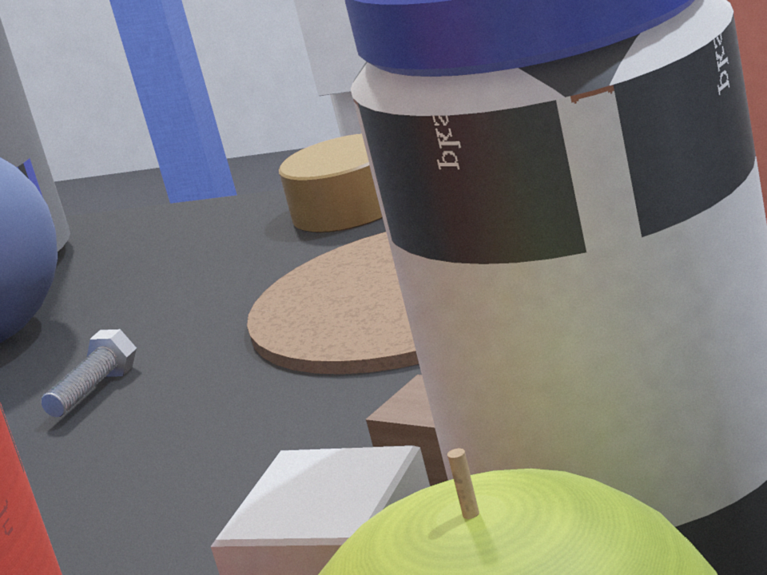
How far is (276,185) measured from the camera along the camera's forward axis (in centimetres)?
315.6

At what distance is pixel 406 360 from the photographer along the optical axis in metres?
0.444

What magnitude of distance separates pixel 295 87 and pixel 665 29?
305.1 cm

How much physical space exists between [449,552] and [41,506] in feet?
0.694

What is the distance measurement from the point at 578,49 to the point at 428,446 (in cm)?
12.7

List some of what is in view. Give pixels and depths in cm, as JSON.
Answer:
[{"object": "cylinder", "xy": [331, 186], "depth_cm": 54.8}]

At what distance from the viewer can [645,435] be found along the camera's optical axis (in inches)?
11.17

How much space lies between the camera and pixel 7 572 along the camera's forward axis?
21.5 cm

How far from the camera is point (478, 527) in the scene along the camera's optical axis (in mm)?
233

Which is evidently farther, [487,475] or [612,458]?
[612,458]

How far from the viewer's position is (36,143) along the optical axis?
0.582 meters

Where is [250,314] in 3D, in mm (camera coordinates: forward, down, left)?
(494, 8, 40)

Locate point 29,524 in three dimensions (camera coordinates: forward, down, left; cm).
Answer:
(22.3, 3.2, 4.8)

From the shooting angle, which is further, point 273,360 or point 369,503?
point 273,360

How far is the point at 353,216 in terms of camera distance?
21.75 inches

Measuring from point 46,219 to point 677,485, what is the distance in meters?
0.284

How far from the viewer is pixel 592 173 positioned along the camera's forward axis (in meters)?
0.266

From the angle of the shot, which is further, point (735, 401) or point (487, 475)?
point (735, 401)
